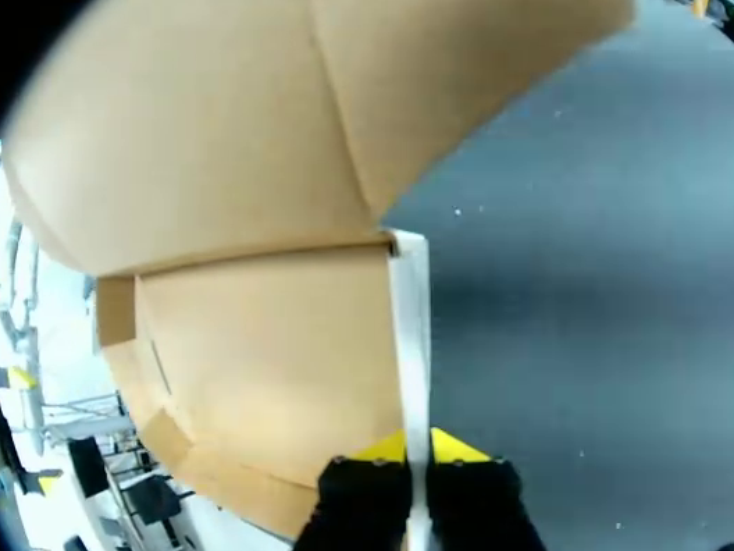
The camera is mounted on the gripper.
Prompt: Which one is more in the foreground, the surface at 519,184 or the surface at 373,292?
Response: surface at 373,292

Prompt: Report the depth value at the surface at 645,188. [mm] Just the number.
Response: 106

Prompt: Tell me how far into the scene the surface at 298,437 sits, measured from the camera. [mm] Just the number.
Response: 132

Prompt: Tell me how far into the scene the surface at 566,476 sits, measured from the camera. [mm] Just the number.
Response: 98

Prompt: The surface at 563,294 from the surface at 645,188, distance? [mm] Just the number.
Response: 91

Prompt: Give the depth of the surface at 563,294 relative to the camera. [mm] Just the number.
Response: 122

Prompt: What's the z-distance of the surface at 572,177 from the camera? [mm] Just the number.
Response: 130

